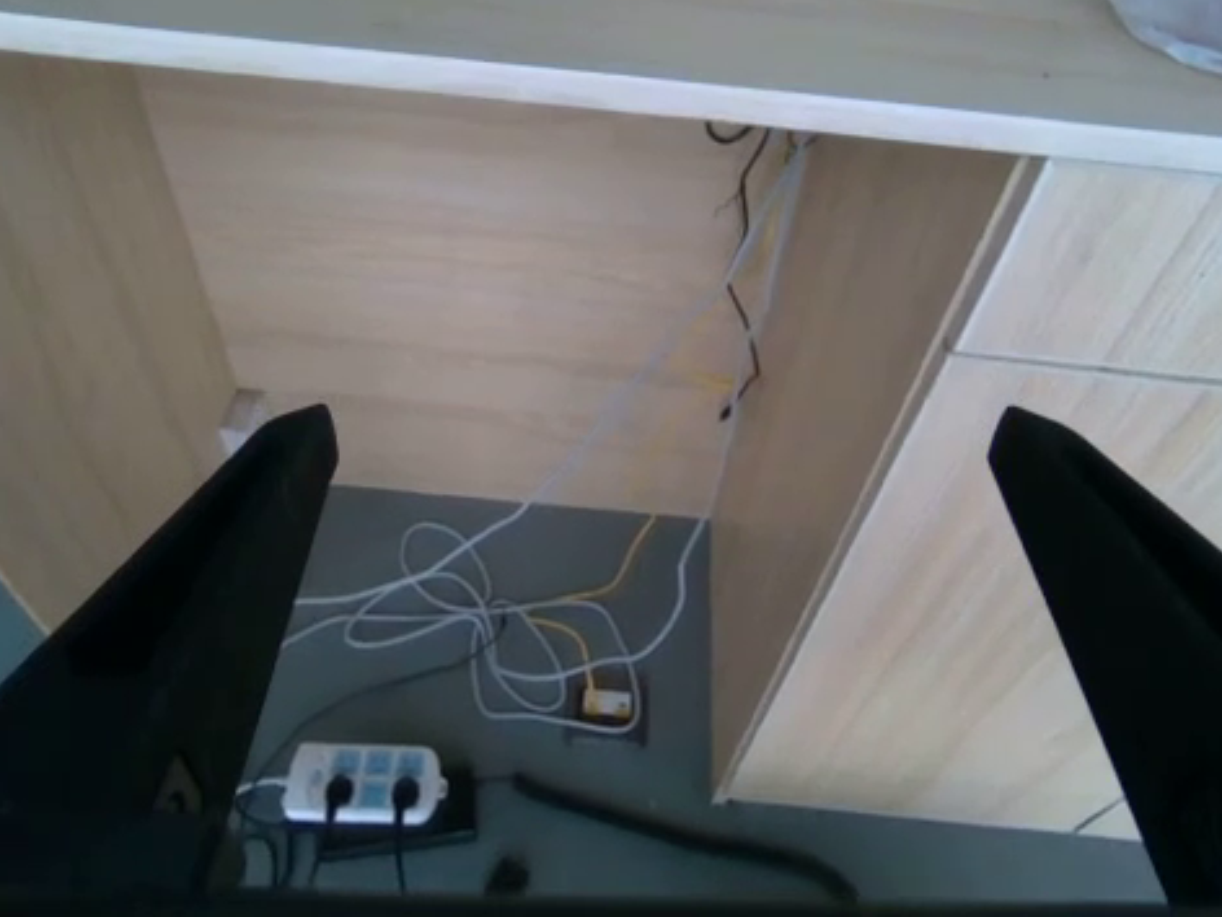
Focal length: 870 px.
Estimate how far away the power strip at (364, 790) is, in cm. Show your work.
True span ≈ 8.7 cm
Edges: (364, 821), (366, 746)
Span in the image = √((366 - 364)² + (821 - 746)²) = 75 px
Depth = focal length · true span / span in the image = 870 · 8.7 / 75 = 100.9 cm
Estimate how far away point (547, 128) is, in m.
0.909
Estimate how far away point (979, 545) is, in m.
0.663
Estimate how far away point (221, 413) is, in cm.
116.1
